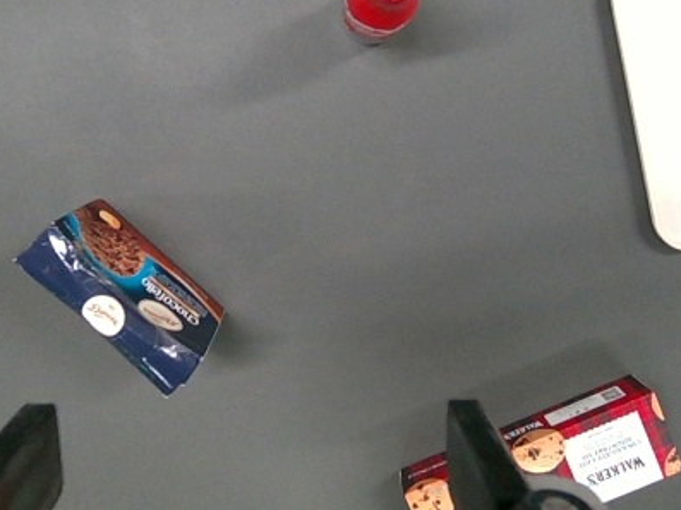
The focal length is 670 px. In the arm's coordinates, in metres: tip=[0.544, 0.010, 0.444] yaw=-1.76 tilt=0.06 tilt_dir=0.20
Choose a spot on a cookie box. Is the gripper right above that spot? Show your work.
Cookie box: at (120, 296)
Where the gripper would land: (291, 197)
Error right in the image ≈ -0.121 m
Error up in the image ≈ -0.058 m
Image right, in the arm's axes = (cos(yaw), sin(yaw)) = (cos(-1.76), sin(-1.76)) = (-0.188, -0.982)
Image up, in the arm's axes = (-sin(yaw), cos(yaw)) = (0.982, -0.188)
Move = error right × image right + error up × image up = -0.121 × (-0.188, -0.982) + (-0.058) × (0.982, -0.188) = (-0.034, 0.130) m
Goal = tip + move = (0.544, 0.010) + (-0.034, 0.130) = (0.510, 0.140) m
Distance to move = √((-0.034)² + 0.130²) = 0.134 m
Lined up (within 0.02 m)? 0.134 ≥ 0.02, so no
